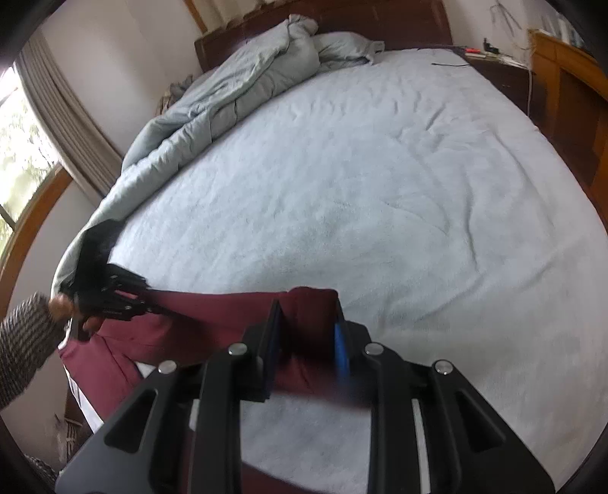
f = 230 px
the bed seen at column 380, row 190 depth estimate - 13.6in
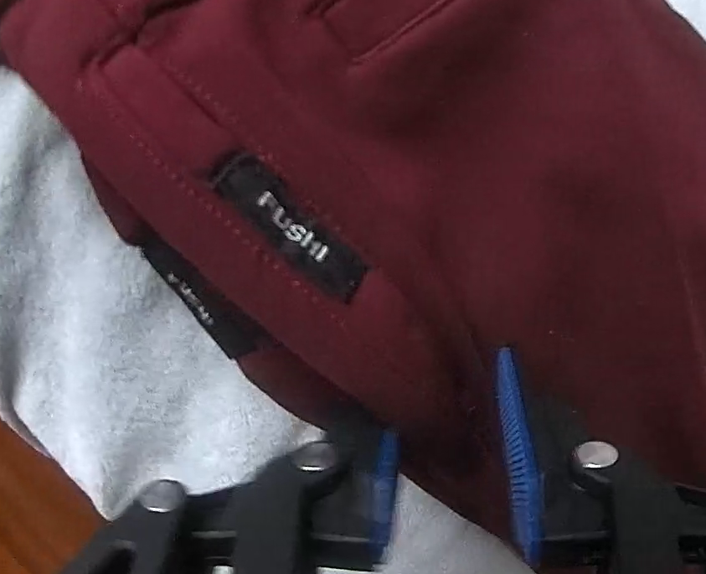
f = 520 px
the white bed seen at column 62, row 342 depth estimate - 6.4in
